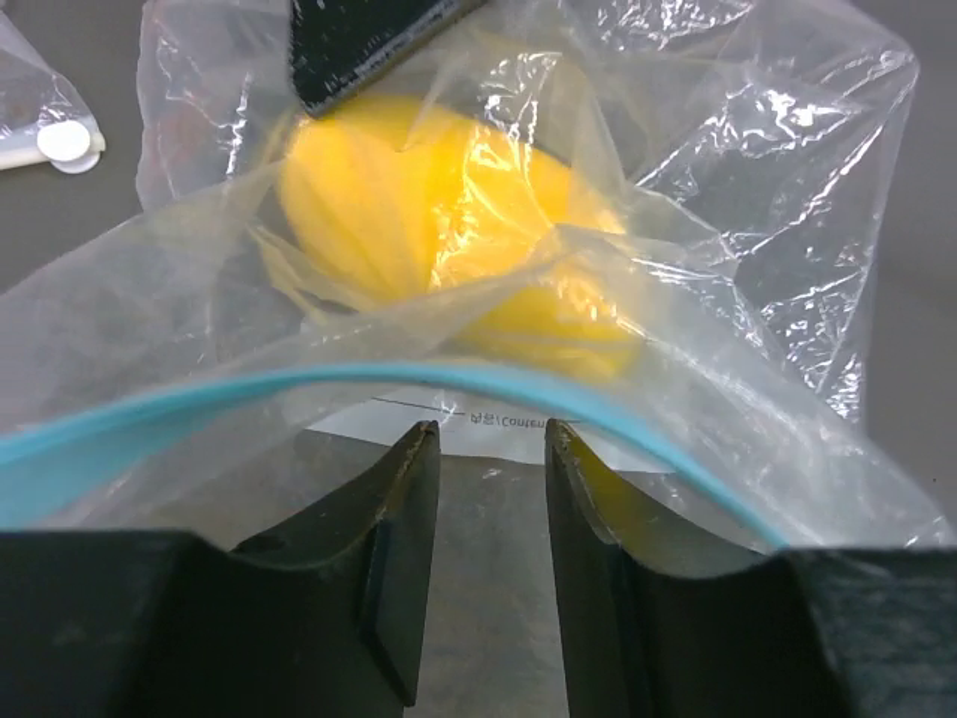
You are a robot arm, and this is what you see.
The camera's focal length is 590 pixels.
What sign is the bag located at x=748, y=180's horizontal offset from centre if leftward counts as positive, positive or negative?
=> Negative
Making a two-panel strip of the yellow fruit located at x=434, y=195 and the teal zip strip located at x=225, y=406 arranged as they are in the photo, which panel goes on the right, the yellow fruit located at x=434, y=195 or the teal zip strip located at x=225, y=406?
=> The yellow fruit
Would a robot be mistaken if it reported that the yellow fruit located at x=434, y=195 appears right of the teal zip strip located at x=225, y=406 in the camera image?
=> No
